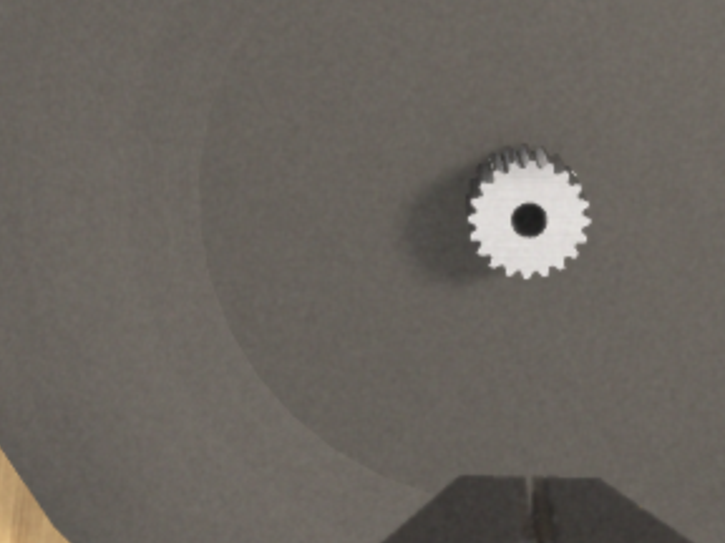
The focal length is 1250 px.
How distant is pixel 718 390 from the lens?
0.290 meters

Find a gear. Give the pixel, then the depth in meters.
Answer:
[534, 230], 0.267 meters

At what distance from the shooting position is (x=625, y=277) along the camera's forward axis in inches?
11.18

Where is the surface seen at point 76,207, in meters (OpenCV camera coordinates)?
(-0.063, -0.014, 0.278)

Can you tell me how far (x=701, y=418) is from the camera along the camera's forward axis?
11.52 inches

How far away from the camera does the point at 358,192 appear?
0.924 ft

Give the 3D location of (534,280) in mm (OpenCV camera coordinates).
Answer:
(40, 2, 285)

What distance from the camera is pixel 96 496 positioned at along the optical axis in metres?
0.290

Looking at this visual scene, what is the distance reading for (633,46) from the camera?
0.269 metres

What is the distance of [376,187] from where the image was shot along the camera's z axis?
0.923ft

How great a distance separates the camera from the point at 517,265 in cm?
26.4
